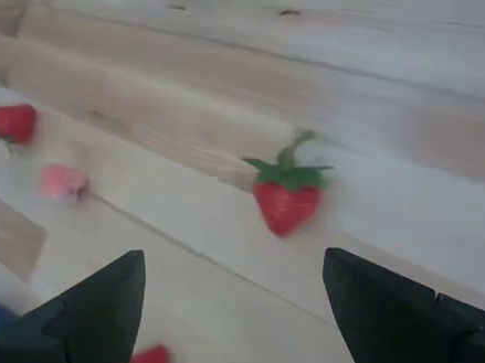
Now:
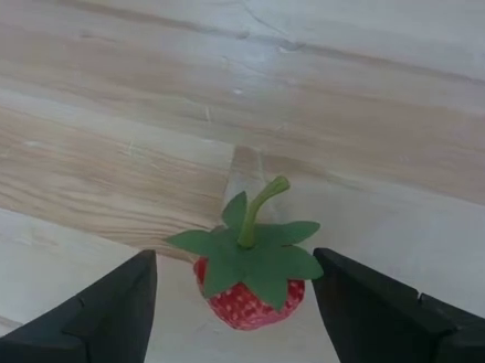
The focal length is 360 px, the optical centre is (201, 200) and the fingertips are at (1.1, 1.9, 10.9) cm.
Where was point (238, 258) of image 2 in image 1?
[281, 178]
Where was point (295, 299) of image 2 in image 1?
[311, 202]
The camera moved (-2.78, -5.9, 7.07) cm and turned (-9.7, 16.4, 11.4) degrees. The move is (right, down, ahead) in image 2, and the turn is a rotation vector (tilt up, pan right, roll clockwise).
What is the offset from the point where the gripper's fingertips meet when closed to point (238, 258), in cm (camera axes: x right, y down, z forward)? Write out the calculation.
Match in image 1: (281, 178)
Lens distortion: small
Without the rotation = (281, 178) rotated by (9.7, -16.4, -11.4) degrees = (166, 111)
Parallax in y = 111 - 258 = -147 px
Pixels from centre = 111 - 200 = -89 px
Depth = (focal length * move down - pixels from centre * move ahead) / parallax = (360 * (-5.9) - (-89) * 7.07) / (-147) = (-2124 - (-629.23)) / (-147) = -1494.77 / (-147) = 10.2 cm
Right of the camera = (x - centre x) * depth / focal length = (238 - 201) * 10.2 / 360 = 1.0 cm
Down from the camera = (y - centre y) * depth / focal length = (258 - 200) * 10.2 / 360 = 1.6 cm
From the fingertips = (right, down, depth) - fingertips = (1.0, 1.6, 10.2) - (1.1, 1.9, 10.9) = (-0.1, -0.3, -0.7) cm
Would closing now pinch that exact spot? yes
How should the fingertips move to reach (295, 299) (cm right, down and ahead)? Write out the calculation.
Match in image 1: (311, 202)
Lens distortion: small
Without the rotation = (311, 202) rotated by (9.7, -16.4, -11.4) degrees = (198, 131)
Parallax in y = 131 - 299 = -168 px
Pixels from centre = 131 - 200 = -69 px
Depth = (focal length * move down - pixels from centre * move ahead) / parallax = (360 * (-5.9) - (-69) * 7.07) / (-168) = (-2124 - (-487.83)) / (-168) = -1636.17 / (-168) = 9.7 cm
Right of the camera = (x - centre x) * depth / focal length = (295 - 201) * 9.7 / 360 = 2.5 cm
Down from the camera = (y - centre y) * depth / focal length = (299 - 200) * 9.7 / 360 = 2.7 cm
From the fingertips = (right, down, depth) - fingertips = (2.5, 2.7, 9.7) - (1.1, 1.9, 10.9) = (1.4, 0.8, -1.2) cm
Would closing now pinch that exact spot? yes
